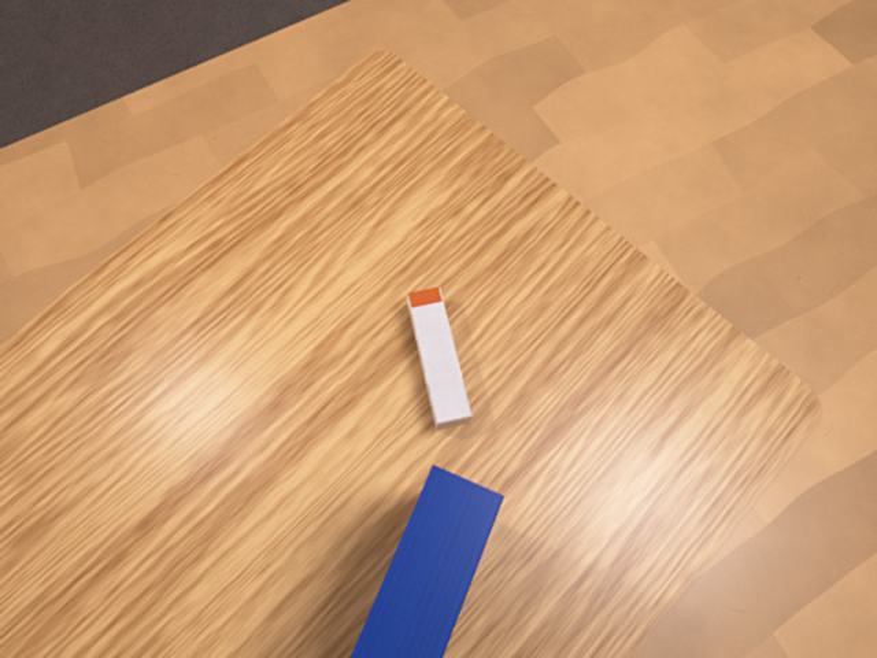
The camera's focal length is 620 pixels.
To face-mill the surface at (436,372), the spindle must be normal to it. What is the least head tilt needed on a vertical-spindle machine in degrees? 0
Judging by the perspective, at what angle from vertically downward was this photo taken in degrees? 19
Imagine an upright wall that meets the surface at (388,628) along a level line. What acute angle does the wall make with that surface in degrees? 90
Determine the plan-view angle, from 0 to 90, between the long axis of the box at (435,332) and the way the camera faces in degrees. 13
